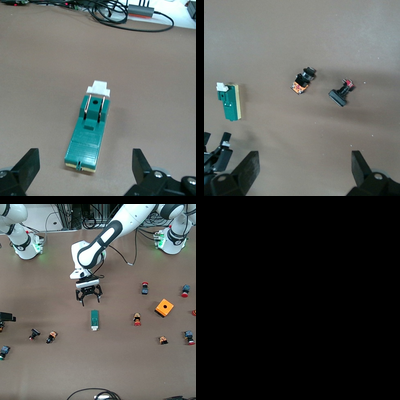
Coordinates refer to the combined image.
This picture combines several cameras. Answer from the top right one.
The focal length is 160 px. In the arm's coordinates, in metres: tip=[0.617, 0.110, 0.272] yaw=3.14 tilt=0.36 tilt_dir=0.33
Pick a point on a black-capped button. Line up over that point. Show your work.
Black-capped button: at (340, 94)
Where the gripper would land: (345, 99)
Error right in the image ≈ -0.011 m
Error up in the image ≈ 0.012 m
Image right, in the arm's axes = (cos(yaw), sin(yaw)) = (cos(3.14), sin(3.14)) = (-1.000, 0.002)
Image up, in the arm's axes = (-sin(yaw), cos(yaw)) = (-0.002, -1.000)
Move = error right × image right + error up × image up = -0.011 × (-1.000, 0.002) + 0.012 × (-0.002, -1.000) = (0.011, -0.012) m
New position = tip + move = (0.617, 0.110) + (0.011, -0.012) = (0.628, 0.098) m
Distance to move = √(0.011² + (-0.012)²) = 0.016 m
Lined up to begin with (within 0.02 m)? 0.016 < 0.02, so yes
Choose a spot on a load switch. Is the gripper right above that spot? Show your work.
Load switch: at (230, 102)
Where the gripper would land: (345, 99)
Error right in the image ≈ -0.367 m
Error up in the image ≈ -0.030 m
Image right, in the arm's axes = (cos(yaw), sin(yaw)) = (cos(3.14), sin(3.14)) = (-1.000, 0.002)
Image up, in the arm's axes = (-sin(yaw), cos(yaw)) = (-0.002, -1.000)
Move = error right × image right + error up × image up = -0.367 × (-1.000, 0.002) + (-0.030) × (-0.002, -1.000) = (0.367, 0.029) m
New position = tip + move = (0.617, 0.110) + (0.367, 0.029) = (0.984, 0.139) m
Distance to move = √(0.367² + 0.029²) = 0.368 m
Lined up (within 0.02 m)? 0.368 ≥ 0.02, so no
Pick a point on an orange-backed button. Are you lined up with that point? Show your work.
Orange-backed button: at (302, 79)
Where the gripper would land: (345, 99)
Error right in the image ≈ -0.113 m
Error up in the image ≈ 0.048 m
Image right, in the arm's axes = (cos(yaw), sin(yaw)) = (cos(3.14), sin(3.14)) = (-1.000, 0.002)
Image up, in the arm's axes = (-sin(yaw), cos(yaw)) = (-0.002, -1.000)
Move = error right × image right + error up × image up = -0.113 × (-1.000, 0.002) + 0.048 × (-0.002, -1.000) = (0.113, -0.048) m
New position = tip + move = (0.617, 0.110) + (0.113, -0.048) = (0.730, 0.062) m
Distance to move = √(0.113² + (-0.048)²) = 0.123 m
Lined up (within 0.02 m)? 0.123 ≥ 0.02, so no
